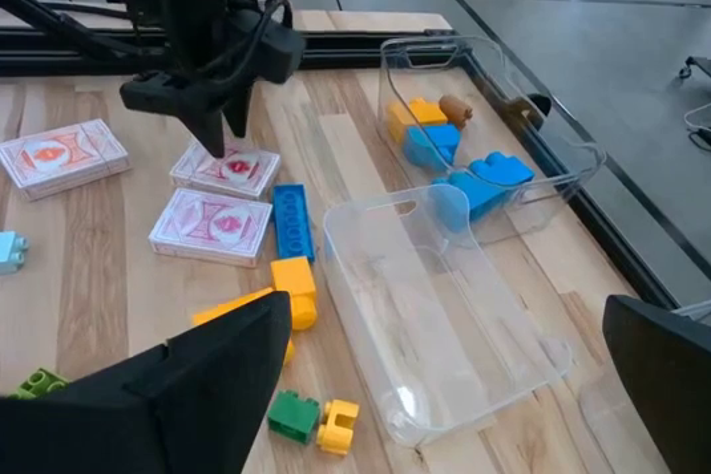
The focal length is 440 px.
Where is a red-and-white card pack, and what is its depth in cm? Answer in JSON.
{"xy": [56, 159], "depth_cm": 40.9}
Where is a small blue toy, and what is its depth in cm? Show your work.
Position in the image: (5, 246)
Endpoints: (5, 231), (5, 272)
Span in pixels = 272 - 231 = 41 px
True span ≈ 3.4 cm
Depth = focal length · true span / span in pixels = 440 · 3.4 / 41 = 36.5 cm
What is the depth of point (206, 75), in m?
0.345
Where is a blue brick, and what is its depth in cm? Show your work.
Position in the image: (295, 246)
Endpoints: (275, 225), (308, 222)
Span in pixels = √((308 - 275)² + (225 - 222)²) = 33 px
True span ≈ 3.2 cm
Depth = focal length · true span / span in pixels = 440 · 3.2 / 33 = 42.7 cm
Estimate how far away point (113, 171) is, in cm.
43.5
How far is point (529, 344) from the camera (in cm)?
40.7
